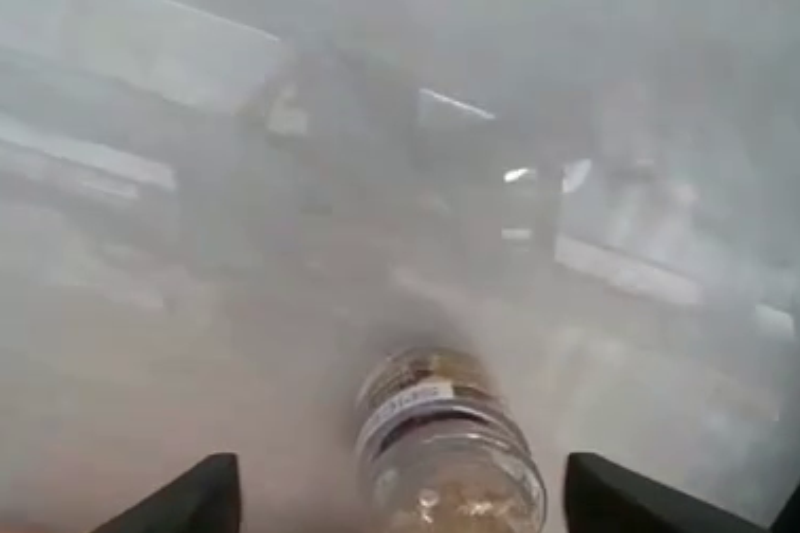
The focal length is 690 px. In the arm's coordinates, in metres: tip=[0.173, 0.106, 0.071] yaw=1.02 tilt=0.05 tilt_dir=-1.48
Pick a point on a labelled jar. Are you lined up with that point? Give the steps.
Labelled jar: at (447, 474)
Spot straight below the gripper: (392, 317)
Offset right in the image ≈ 0.010 m
Offset up in the image ≈ -0.014 m
Image right, in the arm's axes = (cos(yaw), sin(yaw)) = (cos(1.02), sin(1.02)) = (0.523, 0.852)
Image up, in the arm's axes = (-sin(yaw), cos(yaw)) = (-0.852, 0.523)
Move = offset right · image right + offset up · image up = 0.010 · (0.523, 0.852) + (-0.014) · (-0.852, 0.523) = (0.017, 0.001) m
Goal = tip + move = (0.173, 0.106) + (0.017, 0.001) = (0.190, 0.107) m
Length of the move = √(0.017² + 0.001²) = 0.017 m
Lined up (within 0.02 m)? 0.017 < 0.02, so yes
